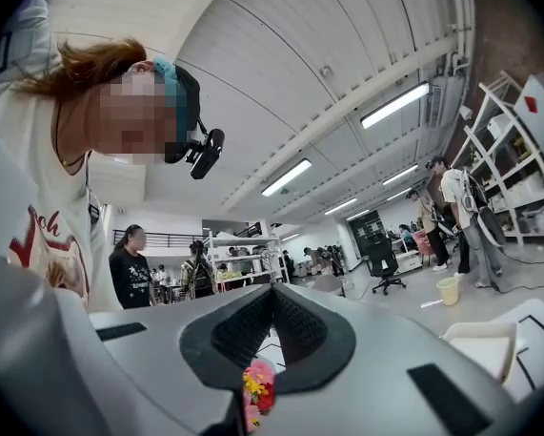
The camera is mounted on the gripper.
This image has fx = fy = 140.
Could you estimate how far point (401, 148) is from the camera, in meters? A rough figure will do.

2.78 m.

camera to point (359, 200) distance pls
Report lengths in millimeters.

5052 mm.

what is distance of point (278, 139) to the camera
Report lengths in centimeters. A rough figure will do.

221 cm.

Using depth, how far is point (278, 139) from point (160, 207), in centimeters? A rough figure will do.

325 cm.

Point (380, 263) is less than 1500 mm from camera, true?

No.

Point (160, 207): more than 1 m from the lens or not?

Yes.

